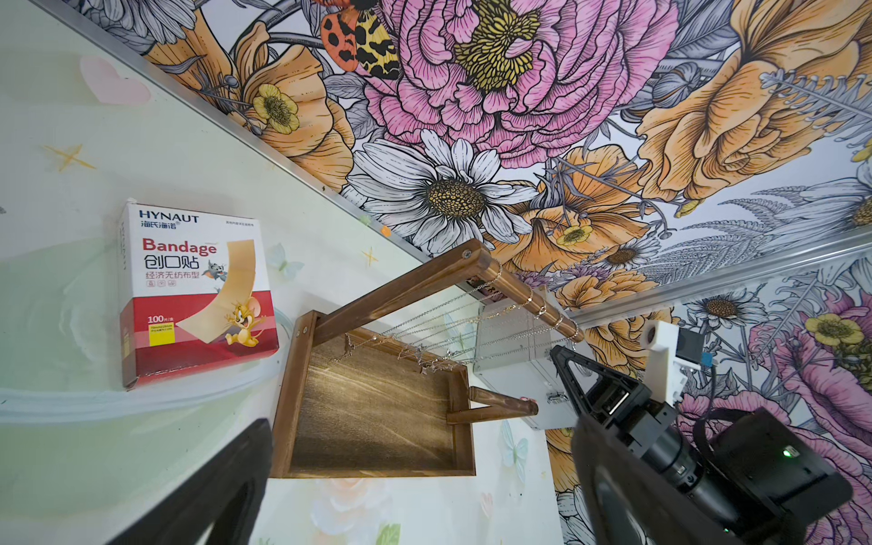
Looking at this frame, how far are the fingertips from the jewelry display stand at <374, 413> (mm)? 338 mm in a straight line.
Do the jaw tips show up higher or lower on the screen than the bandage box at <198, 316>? In the image, the jaw tips appear lower than the bandage box at <198, 316>.
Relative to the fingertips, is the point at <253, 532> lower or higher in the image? In the image, the point at <253, 532> appears lower than the fingertips.
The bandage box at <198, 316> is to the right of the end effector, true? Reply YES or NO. NO
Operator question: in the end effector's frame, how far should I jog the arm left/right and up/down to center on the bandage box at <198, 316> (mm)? The sideways and vertical offset from the gripper's axis to the bandage box at <198, 316> is 189 mm to the left and 63 mm down.
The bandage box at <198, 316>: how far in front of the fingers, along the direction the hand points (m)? The bandage box at <198, 316> is 0.15 m ahead.
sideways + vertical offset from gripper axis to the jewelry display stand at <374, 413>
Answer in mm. Go 69 mm to the left and 255 mm down.
